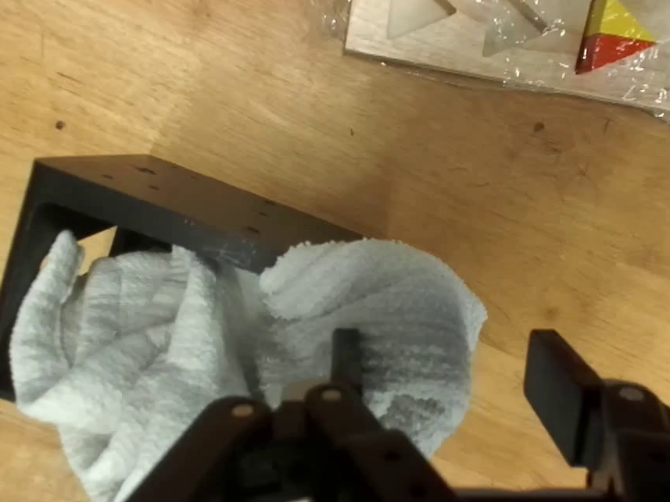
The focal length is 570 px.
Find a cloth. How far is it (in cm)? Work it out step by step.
Pixel: (380, 288)
Edges: (11, 372), (469, 386)
Size in the image = sqrt((469 - 11)^2 + (386 - 372)^2) = 458 px
Actual size ≈ 14.0 cm
Depth = focal length * actual size / size in the image = 570 * 14.0 / 458 = 17.4 cm
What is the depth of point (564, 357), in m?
0.145
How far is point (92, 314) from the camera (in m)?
0.194
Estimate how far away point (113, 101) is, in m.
0.291
